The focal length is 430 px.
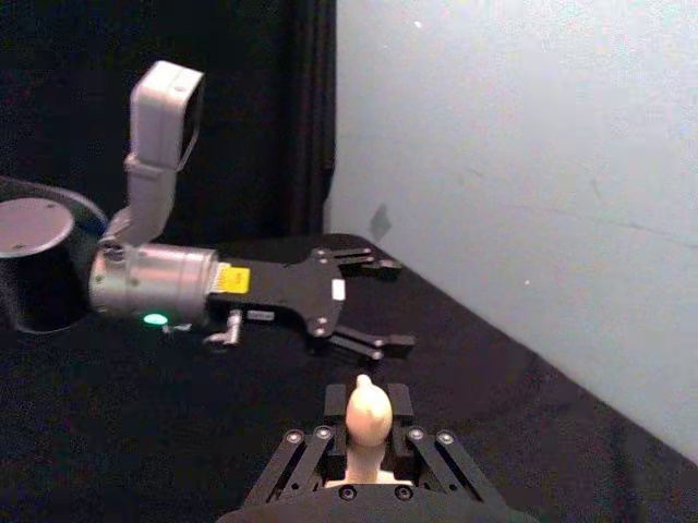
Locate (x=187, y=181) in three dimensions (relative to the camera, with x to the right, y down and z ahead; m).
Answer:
(-0.314, -0.159, 0.845)

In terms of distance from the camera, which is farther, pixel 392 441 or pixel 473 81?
pixel 473 81

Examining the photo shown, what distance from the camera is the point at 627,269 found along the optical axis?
16.06 inches

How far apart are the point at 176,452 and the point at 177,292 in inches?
5.62

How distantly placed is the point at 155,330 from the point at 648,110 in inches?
21.77

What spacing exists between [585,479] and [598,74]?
366 mm

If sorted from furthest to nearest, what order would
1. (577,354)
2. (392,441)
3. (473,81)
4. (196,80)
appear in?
(473,81)
(577,354)
(196,80)
(392,441)

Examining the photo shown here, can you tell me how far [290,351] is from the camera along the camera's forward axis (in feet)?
1.590

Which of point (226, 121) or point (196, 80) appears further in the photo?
point (226, 121)

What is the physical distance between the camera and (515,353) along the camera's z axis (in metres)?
0.503

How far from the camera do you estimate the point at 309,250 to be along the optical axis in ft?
2.469

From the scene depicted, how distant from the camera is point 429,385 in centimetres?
44.3

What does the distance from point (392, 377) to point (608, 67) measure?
369 mm

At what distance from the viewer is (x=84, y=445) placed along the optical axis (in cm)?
33.8

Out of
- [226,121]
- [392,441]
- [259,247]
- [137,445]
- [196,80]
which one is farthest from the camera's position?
[226,121]

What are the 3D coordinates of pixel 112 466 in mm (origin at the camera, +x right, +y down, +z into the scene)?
(-177, 155, 322)

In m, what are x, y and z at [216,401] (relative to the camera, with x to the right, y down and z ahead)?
(-0.122, 0.131, 0.401)

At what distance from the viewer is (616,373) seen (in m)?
0.428

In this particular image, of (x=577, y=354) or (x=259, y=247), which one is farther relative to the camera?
(x=259, y=247)

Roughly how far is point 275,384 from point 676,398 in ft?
1.220

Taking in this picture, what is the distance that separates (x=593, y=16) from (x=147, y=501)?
1.846 ft

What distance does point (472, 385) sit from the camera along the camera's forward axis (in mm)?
446

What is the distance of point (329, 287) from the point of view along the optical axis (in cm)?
32.4
